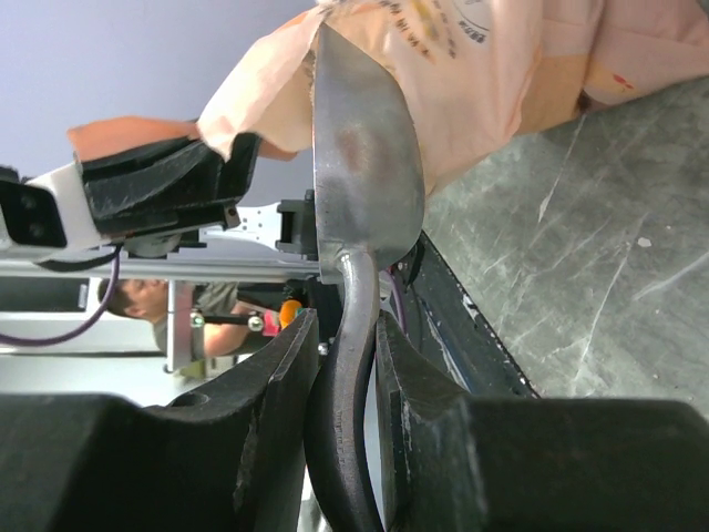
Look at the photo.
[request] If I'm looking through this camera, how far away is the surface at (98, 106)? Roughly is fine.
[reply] 70 centimeters
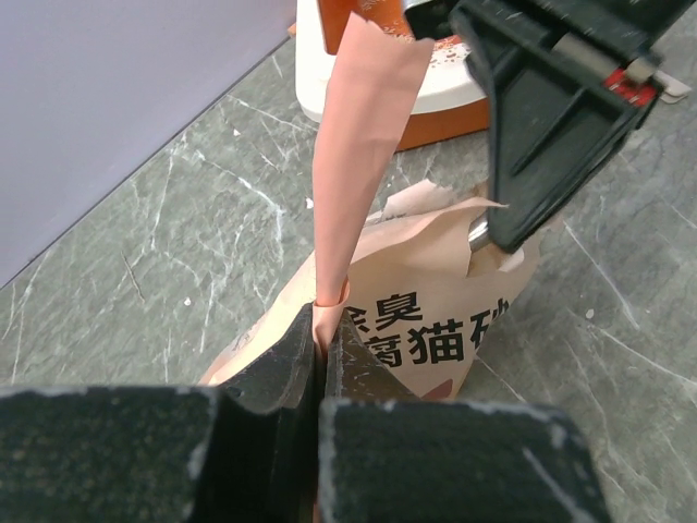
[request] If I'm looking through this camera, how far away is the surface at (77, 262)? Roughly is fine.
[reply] 59 centimeters
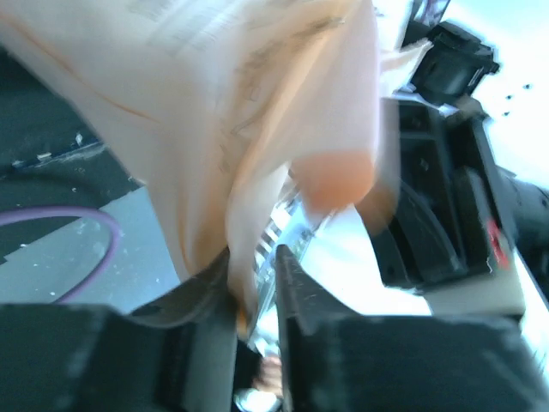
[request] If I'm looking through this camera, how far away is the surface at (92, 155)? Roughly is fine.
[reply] 21 centimeters
